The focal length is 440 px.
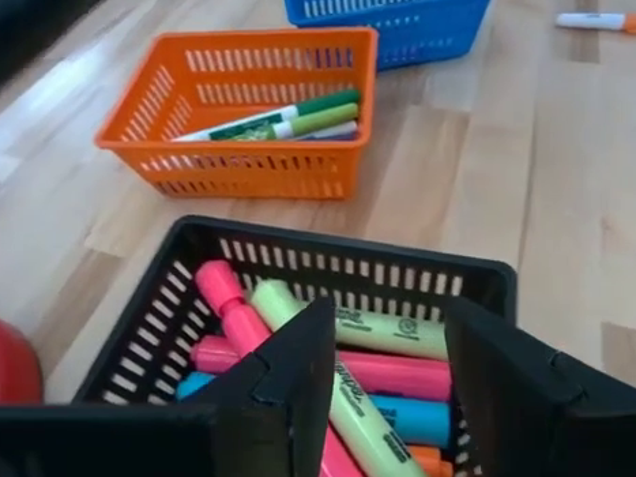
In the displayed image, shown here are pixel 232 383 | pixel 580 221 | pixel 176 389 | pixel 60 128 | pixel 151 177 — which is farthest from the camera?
pixel 60 128

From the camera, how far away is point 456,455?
177 mm

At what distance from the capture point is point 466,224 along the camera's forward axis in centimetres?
25.3

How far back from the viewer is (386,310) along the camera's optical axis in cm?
21.3

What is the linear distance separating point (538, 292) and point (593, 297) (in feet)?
0.09

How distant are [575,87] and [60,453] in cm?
36.9

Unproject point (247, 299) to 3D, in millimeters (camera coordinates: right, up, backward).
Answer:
(-35, -30, -223)

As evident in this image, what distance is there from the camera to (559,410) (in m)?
0.06

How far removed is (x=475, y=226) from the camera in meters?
0.25

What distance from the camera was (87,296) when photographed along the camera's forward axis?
0.26 m

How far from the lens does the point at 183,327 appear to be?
0.21m

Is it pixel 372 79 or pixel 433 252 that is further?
pixel 372 79

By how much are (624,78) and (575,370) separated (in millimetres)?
340

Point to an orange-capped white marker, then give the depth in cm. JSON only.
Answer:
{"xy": [609, 23], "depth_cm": 34.5}

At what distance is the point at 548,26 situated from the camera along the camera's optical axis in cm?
36.0

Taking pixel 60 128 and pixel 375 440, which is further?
pixel 60 128

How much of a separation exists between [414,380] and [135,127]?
22.8 cm

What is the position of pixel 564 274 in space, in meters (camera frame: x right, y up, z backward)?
(0.132, -0.019, -0.226)
